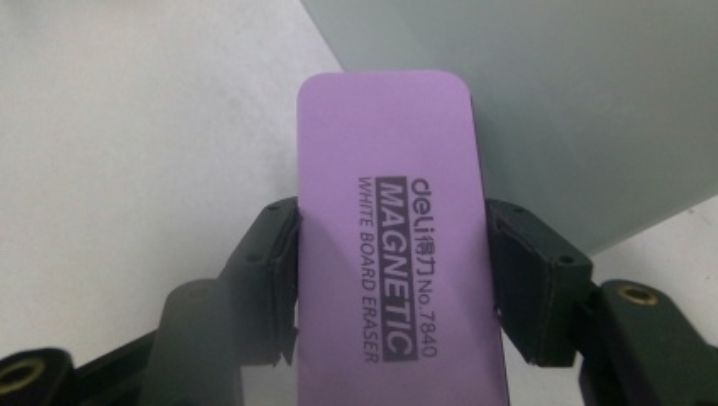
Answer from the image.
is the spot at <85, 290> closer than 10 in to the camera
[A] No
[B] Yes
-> B
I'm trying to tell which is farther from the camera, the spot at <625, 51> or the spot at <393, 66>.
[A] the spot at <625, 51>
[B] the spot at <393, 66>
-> B
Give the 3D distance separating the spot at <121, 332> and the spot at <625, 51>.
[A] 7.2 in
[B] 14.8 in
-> A
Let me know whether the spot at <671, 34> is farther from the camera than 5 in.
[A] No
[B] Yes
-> A
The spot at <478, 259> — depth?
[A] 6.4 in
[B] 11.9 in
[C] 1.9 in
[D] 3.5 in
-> D
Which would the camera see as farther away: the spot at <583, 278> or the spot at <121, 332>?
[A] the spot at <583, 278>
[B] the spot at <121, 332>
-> B
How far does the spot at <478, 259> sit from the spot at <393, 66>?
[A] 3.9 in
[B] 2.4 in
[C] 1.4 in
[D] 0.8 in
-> A
